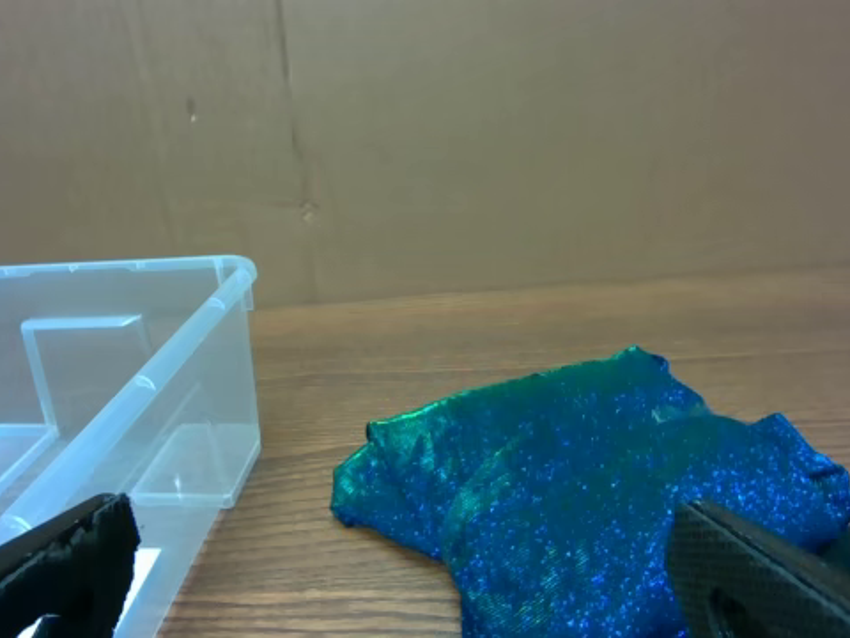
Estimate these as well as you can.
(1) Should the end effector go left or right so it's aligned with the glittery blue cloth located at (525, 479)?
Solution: right
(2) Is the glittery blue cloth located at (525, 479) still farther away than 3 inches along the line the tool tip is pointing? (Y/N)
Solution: Y
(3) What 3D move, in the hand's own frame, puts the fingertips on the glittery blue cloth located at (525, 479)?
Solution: right: 2.4 inches, down: 4.9 inches, forward: 6.3 inches
